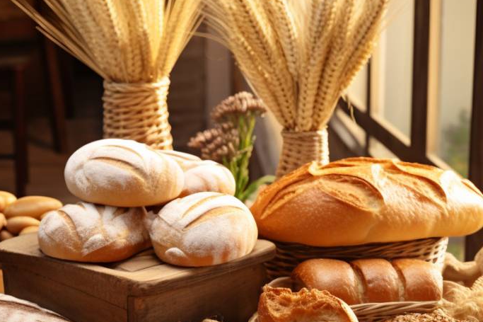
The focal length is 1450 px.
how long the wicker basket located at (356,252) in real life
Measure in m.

~0.25 m

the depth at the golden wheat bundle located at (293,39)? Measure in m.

~2.08 m

